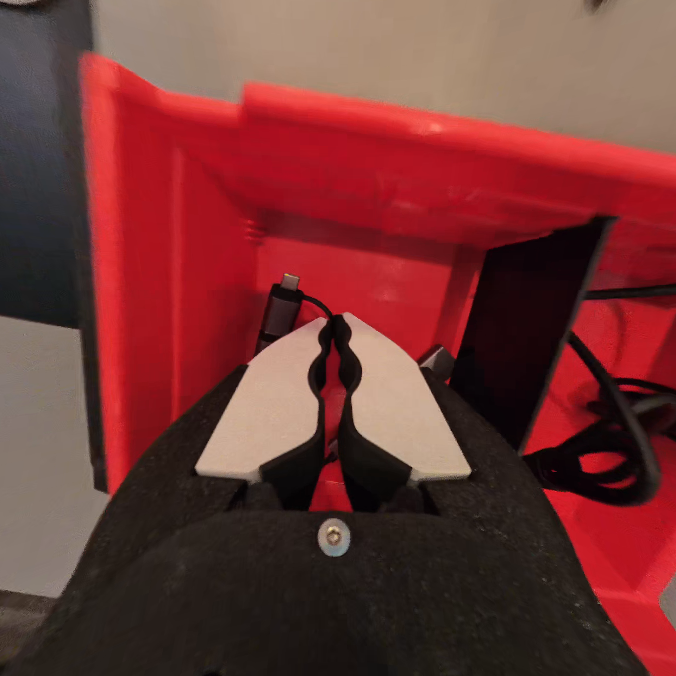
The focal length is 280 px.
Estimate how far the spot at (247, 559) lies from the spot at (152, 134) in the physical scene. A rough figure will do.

About 10 cm

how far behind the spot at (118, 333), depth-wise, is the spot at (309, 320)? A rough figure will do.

About 10 cm

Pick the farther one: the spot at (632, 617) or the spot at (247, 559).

The spot at (632, 617)

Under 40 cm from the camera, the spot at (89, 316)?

Yes

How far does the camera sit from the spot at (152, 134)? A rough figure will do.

About 8 cm

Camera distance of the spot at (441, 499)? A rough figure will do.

About 6 cm

